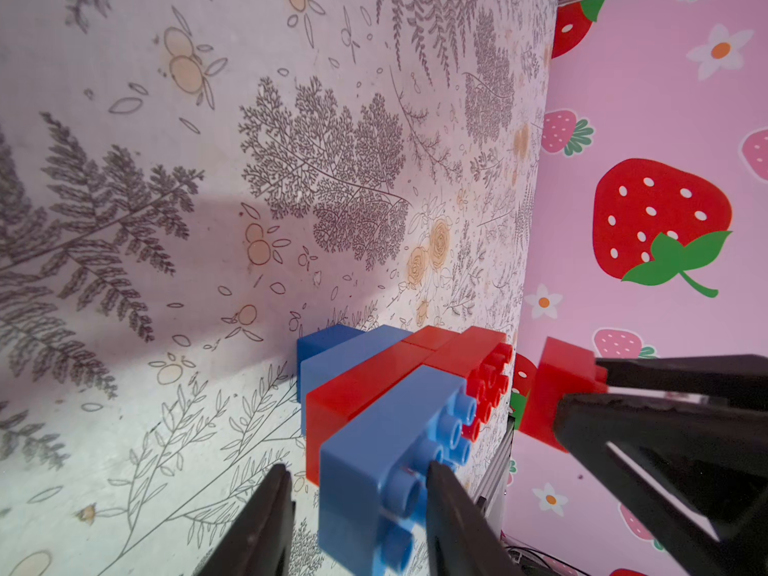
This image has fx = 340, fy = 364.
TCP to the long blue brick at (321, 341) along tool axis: 3in
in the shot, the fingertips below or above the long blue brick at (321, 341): Below
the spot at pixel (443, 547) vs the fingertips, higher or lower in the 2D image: Lower
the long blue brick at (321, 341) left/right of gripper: Left
